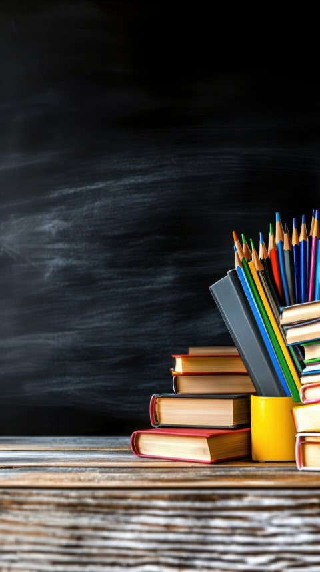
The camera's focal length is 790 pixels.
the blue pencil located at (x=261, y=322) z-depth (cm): 67.2
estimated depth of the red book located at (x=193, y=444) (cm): 64.5
